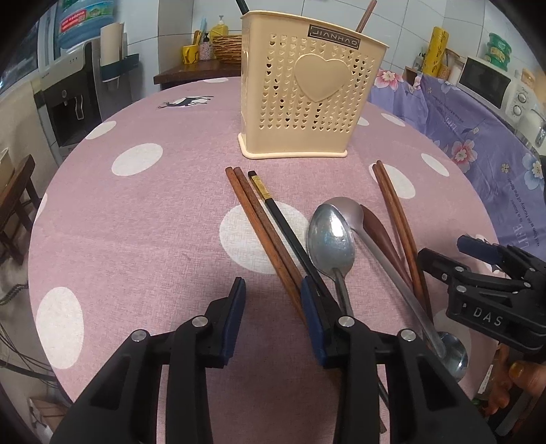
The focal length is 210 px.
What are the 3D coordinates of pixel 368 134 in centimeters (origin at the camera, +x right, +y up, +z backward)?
(16.6, 16.7, -31.5)

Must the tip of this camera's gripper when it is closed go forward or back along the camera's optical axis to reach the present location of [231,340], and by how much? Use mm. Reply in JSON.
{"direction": "back", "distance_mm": 61}

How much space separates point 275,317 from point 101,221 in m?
0.173

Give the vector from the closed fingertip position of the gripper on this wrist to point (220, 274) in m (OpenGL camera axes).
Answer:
(-0.035, 0.004, -0.004)

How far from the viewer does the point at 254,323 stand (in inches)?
4.60

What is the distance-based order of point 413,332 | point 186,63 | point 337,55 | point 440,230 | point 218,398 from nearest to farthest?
point 413,332 < point 218,398 < point 337,55 < point 440,230 < point 186,63

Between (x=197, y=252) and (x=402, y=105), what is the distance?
0.903 m

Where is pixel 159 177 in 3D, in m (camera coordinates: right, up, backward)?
(-0.116, 0.053, -0.187)

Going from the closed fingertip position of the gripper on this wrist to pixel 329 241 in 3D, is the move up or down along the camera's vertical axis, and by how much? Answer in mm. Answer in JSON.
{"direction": "up", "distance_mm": 26}

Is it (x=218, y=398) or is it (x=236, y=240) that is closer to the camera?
(x=218, y=398)

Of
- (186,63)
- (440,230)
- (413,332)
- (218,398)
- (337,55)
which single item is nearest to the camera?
(413,332)

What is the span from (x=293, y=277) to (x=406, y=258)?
0.104 m

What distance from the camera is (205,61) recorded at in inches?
29.25

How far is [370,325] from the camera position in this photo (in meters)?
0.121

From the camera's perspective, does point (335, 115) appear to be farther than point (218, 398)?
Yes

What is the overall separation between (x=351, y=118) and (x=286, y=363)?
239 millimetres

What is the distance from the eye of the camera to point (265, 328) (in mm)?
116

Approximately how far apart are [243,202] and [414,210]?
7.53 inches

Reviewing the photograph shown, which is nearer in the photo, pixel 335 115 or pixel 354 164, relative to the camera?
pixel 335 115

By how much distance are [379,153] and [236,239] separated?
0.256 metres

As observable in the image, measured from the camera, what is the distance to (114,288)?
114mm

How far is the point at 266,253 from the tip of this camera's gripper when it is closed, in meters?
0.024

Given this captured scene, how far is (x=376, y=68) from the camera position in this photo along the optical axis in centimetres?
14.8

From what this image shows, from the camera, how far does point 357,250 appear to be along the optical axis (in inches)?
6.25

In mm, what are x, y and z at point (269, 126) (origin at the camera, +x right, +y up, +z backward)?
(-4, 104, -194)

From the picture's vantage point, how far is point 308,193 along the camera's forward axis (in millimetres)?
193

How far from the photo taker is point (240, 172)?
19.0 centimetres
